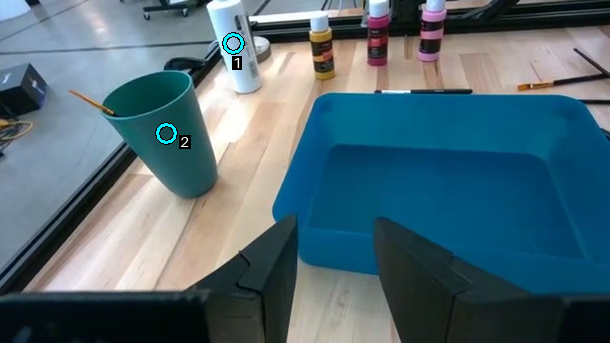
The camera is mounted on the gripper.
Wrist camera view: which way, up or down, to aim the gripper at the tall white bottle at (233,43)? up
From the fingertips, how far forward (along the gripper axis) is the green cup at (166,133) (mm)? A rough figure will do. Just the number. 188
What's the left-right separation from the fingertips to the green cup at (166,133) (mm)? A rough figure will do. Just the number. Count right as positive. -144
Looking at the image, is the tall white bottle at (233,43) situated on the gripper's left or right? left
